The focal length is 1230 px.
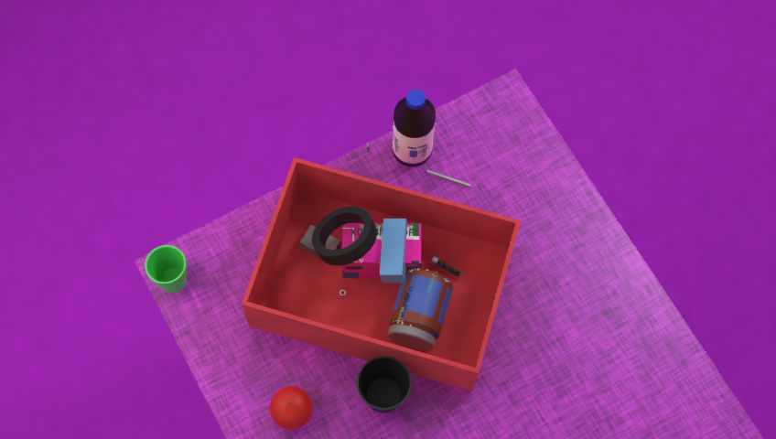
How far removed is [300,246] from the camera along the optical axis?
6.754ft

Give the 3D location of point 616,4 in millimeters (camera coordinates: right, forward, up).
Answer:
(565, 3048, 533)

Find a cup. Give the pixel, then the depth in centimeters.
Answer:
(167,268), 204.4 centimeters

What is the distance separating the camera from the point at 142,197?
112.12 inches

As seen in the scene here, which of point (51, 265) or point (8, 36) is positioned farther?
point (8, 36)

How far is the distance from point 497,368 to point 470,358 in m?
0.046

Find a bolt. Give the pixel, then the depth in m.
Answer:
[443,265], 2.042 m

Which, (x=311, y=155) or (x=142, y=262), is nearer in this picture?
(x=142, y=262)

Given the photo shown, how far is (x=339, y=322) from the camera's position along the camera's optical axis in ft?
6.623

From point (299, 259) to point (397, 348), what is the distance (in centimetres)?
27.2

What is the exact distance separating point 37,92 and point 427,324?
1.428m

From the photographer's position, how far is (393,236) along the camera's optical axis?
1.972 metres

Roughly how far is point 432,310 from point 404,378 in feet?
0.376

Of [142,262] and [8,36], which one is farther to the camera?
[8,36]

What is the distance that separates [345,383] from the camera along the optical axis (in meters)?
1.985

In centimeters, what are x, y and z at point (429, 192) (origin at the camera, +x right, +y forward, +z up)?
(7.1, 210.7, 4.6)

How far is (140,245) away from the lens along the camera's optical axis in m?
2.805

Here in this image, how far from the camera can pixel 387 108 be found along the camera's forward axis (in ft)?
9.636

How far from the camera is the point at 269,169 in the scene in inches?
113.24
